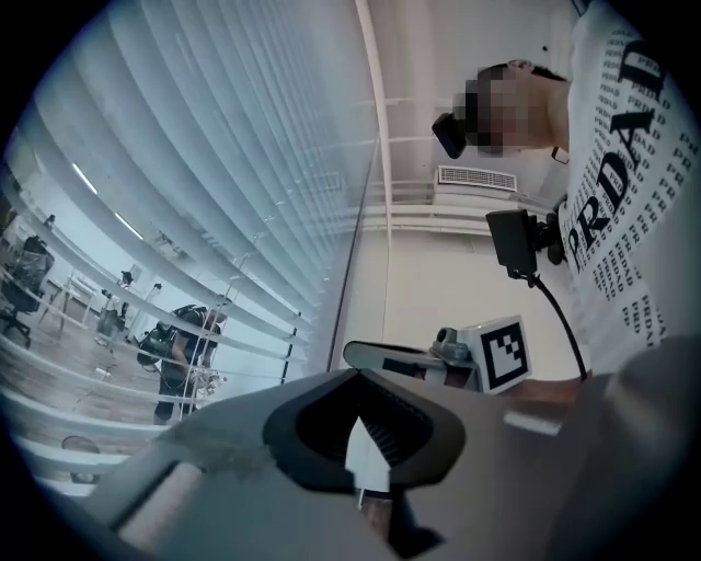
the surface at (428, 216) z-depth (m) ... 1.57
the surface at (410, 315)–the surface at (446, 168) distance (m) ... 1.41
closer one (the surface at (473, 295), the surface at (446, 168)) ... surface at (446, 168)
